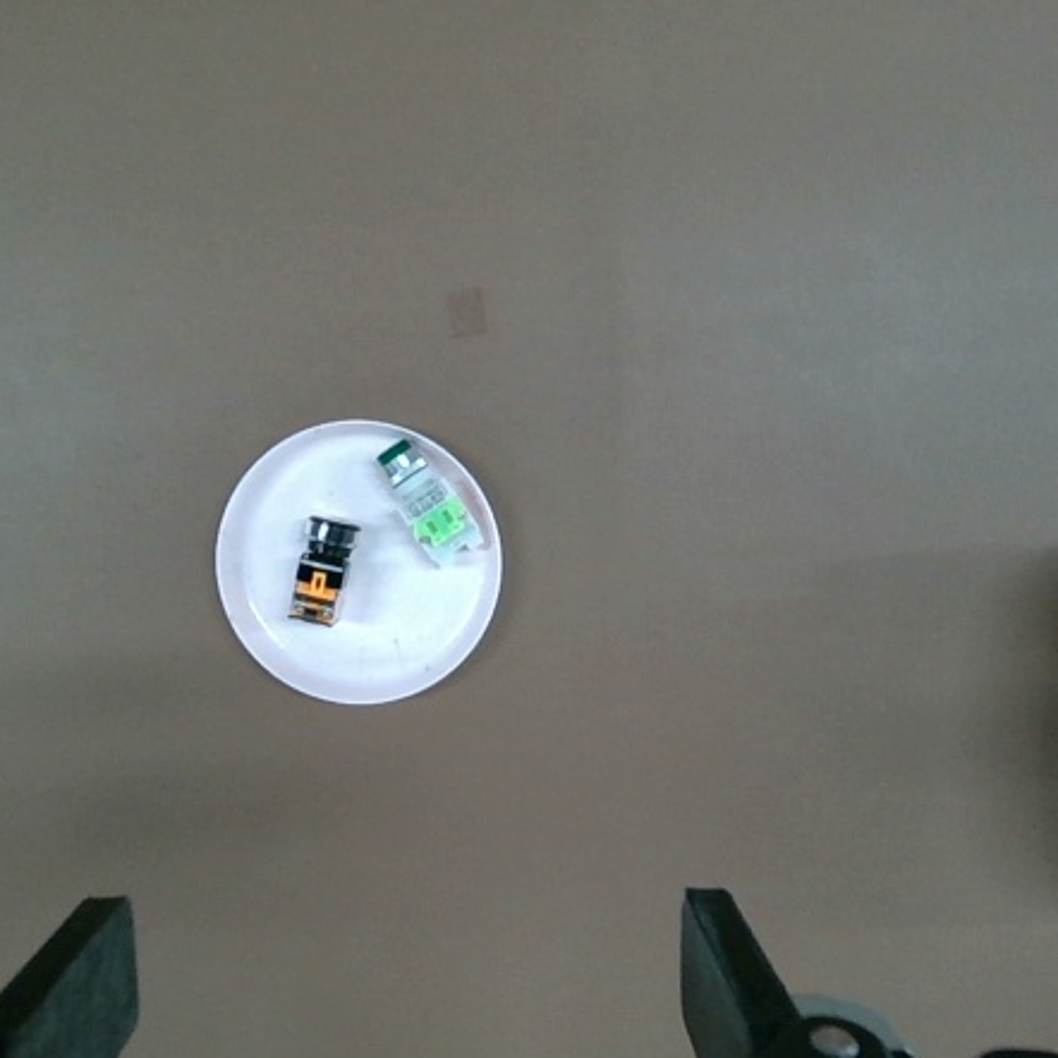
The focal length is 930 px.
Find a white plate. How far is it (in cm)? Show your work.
Location: (412, 618)
Edge pixels: (216, 562), (501, 562)
Apparent size = 501 - 216 = 285 px
Actual size ≈ 18.5 cm
Distance = focal length * actual size / apparent size = 930 * 18.5 / 285 = 60.4 cm
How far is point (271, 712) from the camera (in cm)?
62.5
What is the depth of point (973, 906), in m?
0.64
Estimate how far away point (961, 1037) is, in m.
0.65
